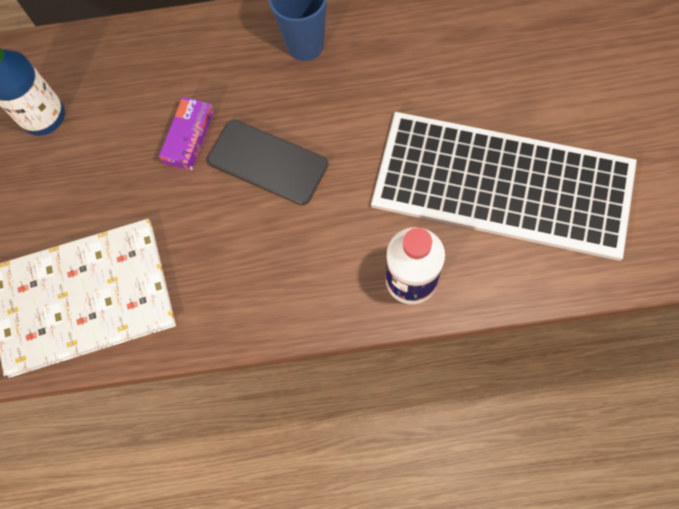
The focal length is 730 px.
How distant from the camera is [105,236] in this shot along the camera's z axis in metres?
0.89

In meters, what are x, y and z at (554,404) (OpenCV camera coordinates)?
(0.453, 0.315, 1.528)

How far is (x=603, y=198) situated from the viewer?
34.09 inches

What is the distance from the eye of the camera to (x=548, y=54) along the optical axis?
3.118 feet

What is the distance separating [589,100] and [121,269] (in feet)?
2.04

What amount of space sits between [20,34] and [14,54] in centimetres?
17.5

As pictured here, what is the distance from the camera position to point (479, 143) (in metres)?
0.90

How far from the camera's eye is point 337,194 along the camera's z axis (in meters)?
0.90

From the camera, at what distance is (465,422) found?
5.002 feet

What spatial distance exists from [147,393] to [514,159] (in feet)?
3.36

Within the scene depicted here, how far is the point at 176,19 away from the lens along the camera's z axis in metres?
1.00

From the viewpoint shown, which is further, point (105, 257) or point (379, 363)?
point (379, 363)

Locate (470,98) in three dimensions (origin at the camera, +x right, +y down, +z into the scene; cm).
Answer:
(16.9, -20.1, 93.6)

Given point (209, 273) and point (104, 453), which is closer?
point (209, 273)

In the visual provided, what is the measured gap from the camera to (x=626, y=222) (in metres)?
0.86

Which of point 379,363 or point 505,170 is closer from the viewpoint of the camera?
point 505,170

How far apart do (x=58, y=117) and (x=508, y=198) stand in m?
0.58
